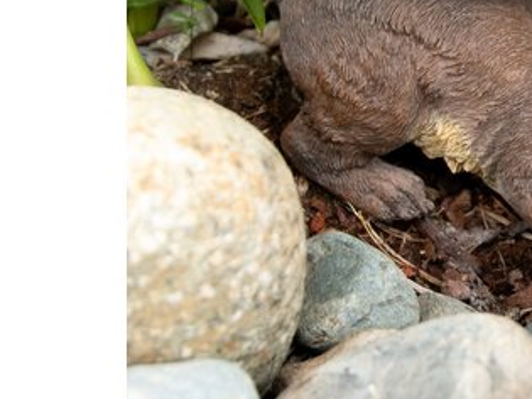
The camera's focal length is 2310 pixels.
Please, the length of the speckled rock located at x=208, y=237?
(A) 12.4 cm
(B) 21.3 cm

A

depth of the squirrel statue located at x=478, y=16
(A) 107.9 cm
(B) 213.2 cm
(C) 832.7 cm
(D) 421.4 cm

A

